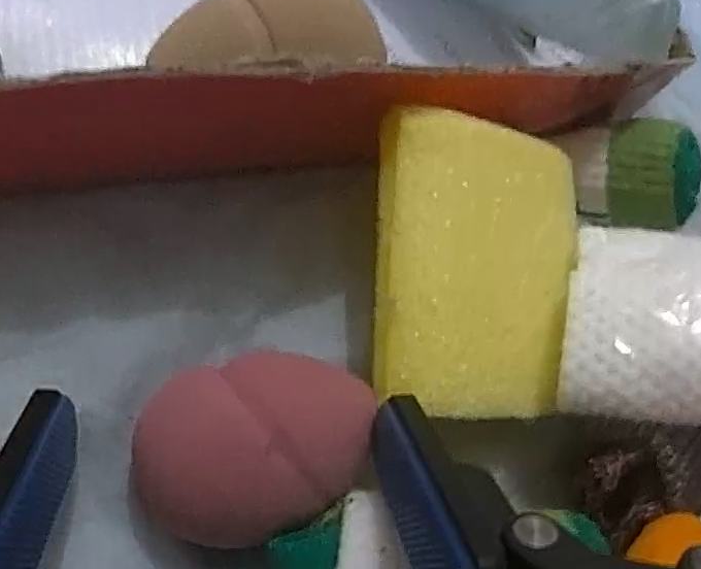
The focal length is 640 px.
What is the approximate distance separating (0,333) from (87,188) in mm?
40

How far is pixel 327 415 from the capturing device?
4.57 inches

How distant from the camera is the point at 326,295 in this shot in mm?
154

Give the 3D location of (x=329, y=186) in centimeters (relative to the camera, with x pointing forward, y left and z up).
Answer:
(16.5, 0.5, 2.6)

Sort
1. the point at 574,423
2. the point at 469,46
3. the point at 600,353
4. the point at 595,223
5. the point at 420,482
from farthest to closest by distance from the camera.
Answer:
1. the point at 469,46
2. the point at 595,223
3. the point at 574,423
4. the point at 600,353
5. the point at 420,482

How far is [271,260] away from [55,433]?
6.8 cm

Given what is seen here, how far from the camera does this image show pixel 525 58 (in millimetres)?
215

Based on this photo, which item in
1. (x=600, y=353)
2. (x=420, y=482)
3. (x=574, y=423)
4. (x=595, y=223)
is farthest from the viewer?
(x=595, y=223)

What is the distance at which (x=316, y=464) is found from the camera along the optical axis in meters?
0.11

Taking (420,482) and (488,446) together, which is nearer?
(420,482)

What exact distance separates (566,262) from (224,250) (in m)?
0.08

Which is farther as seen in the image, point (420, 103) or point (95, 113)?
point (420, 103)

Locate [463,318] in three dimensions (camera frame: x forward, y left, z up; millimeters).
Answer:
(132, -24, -7)

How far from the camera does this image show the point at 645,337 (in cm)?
13.2

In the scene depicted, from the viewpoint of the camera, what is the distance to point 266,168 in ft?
0.51

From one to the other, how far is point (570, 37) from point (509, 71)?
5.7 cm

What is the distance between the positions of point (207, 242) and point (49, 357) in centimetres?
4.6

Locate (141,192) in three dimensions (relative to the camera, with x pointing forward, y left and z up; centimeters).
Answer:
(14.3, 4.9, 2.2)

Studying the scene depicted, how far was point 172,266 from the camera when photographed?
141mm

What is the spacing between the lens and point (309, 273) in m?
0.15

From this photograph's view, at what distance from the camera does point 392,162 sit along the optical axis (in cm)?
13.3

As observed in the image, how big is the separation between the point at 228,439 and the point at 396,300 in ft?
0.14

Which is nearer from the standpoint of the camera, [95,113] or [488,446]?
[95,113]
